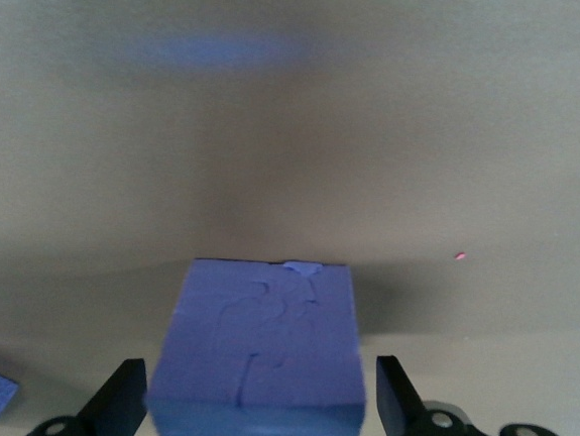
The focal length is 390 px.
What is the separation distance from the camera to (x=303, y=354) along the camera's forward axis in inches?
4.68

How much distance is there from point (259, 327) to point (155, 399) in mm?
37

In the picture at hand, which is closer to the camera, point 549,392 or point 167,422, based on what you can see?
point 167,422

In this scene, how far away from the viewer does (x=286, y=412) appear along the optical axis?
0.347 ft

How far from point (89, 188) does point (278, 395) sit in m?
0.10

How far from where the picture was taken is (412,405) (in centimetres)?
11.4

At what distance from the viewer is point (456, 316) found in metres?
0.17

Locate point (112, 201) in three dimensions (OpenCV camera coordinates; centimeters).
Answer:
(-6.5, -0.6, 14.2)

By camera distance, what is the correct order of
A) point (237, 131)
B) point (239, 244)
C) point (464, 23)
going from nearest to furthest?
point (464, 23) < point (237, 131) < point (239, 244)

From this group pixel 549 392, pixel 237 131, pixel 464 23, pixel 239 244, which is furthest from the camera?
pixel 549 392

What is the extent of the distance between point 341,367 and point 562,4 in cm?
11.4

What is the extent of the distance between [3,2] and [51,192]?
6.1 cm

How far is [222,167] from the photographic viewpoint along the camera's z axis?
0.13 meters

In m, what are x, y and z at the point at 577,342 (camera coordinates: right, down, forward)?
(0.127, 0.055, 0.172)

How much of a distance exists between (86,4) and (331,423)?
134mm

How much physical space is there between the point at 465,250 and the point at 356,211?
0.04 m

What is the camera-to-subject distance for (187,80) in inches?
4.58

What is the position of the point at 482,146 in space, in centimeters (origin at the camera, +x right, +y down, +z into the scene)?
(6.1, -2.2, 12.3)

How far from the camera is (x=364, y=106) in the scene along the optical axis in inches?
4.65

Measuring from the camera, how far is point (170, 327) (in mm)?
125

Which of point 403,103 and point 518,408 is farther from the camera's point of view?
point 518,408

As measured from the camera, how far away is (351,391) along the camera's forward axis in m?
0.11

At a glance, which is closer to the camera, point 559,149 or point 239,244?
point 559,149
